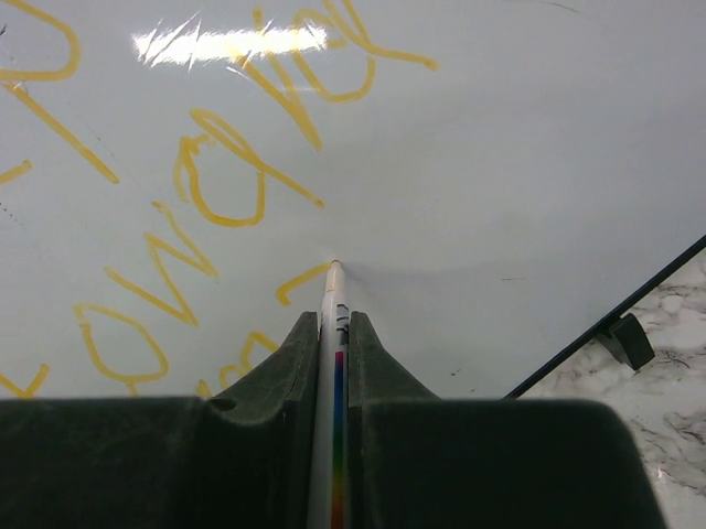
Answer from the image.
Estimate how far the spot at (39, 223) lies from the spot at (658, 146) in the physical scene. 265 millimeters
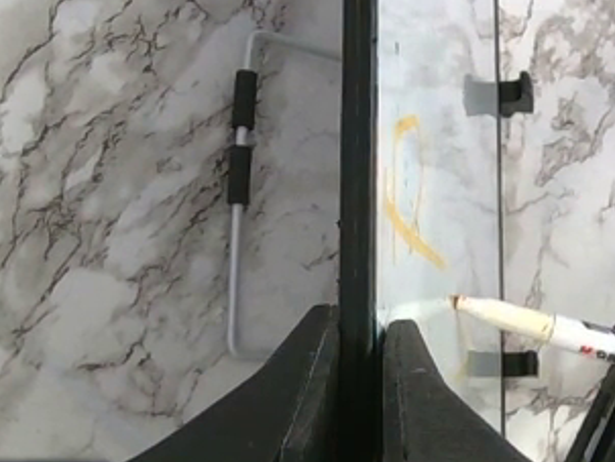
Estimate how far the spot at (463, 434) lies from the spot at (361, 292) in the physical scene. 51 millimeters
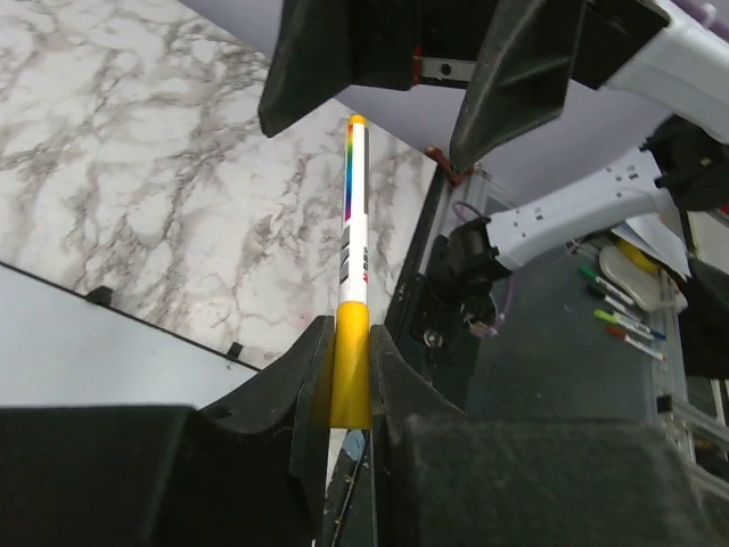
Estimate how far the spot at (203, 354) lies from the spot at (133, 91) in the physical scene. 406 millimeters
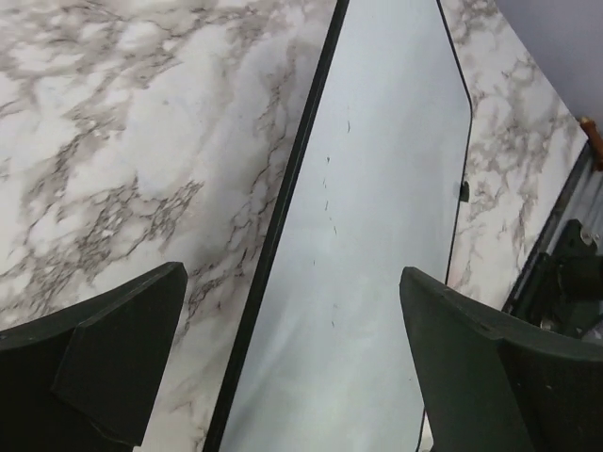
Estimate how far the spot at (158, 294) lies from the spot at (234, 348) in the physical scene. 58 millimeters
